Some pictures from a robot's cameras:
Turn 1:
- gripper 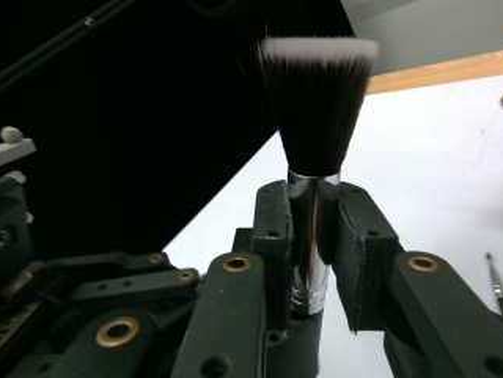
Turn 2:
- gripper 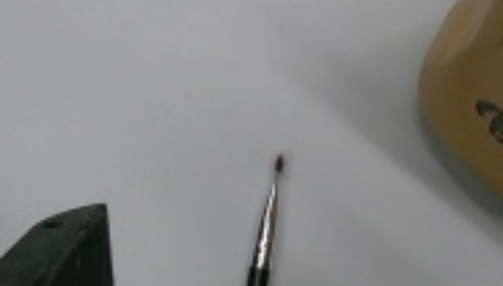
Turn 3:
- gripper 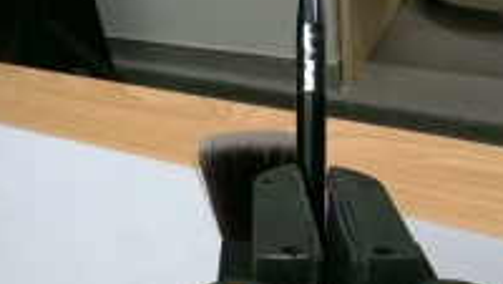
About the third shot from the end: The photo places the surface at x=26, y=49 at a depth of 1074 mm.
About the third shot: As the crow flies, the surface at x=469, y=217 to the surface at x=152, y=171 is 182 mm.
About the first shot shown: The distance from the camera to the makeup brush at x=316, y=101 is 70 mm.
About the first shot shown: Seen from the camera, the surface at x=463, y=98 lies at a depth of 362 mm.
